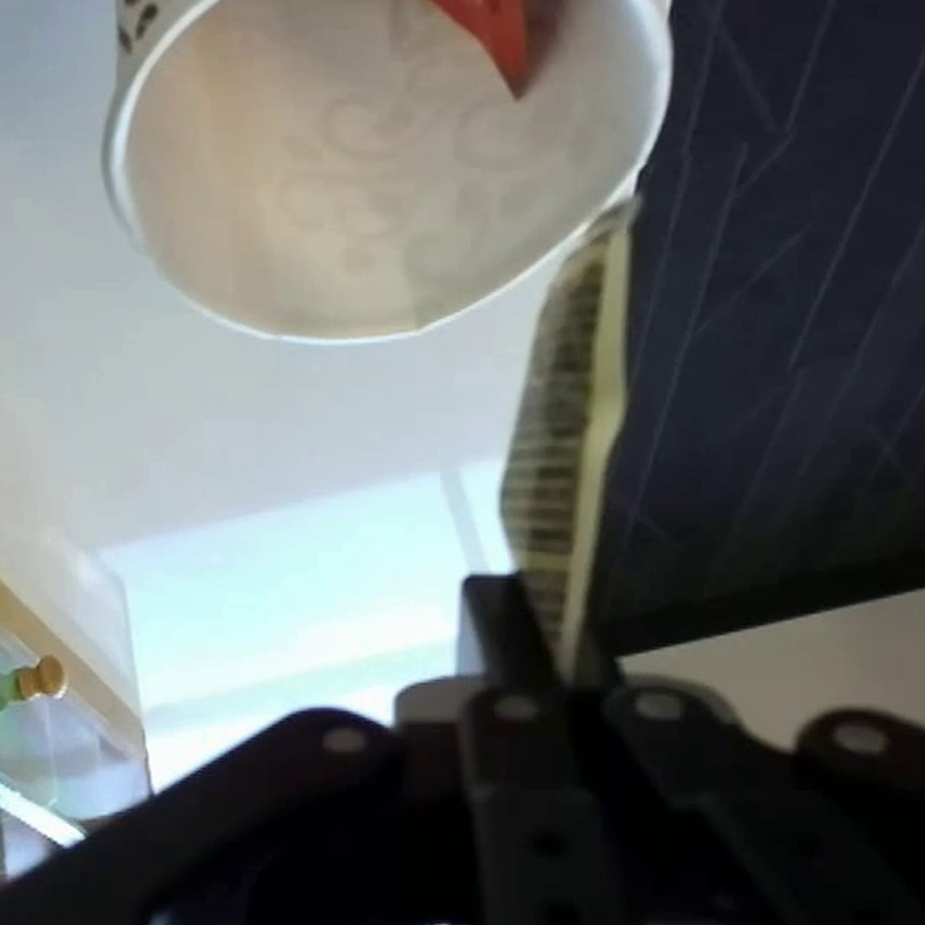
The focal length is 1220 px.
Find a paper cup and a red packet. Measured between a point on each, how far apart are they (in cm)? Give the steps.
Paper cup: at (343, 186), depth ≈ 23.5 cm
Red packet: at (484, 4), depth ≈ 21.7 cm
Offset across the image ≈ 3.7 cm
Depth offset = 23.5 - 21.7 = 1.8 cm
Distance = √(offset across the image² + depth offset²) = √(3.7² + 1.8²) = 4.1 cm
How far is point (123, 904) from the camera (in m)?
0.096
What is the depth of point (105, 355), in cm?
38.9
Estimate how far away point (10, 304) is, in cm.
36.2
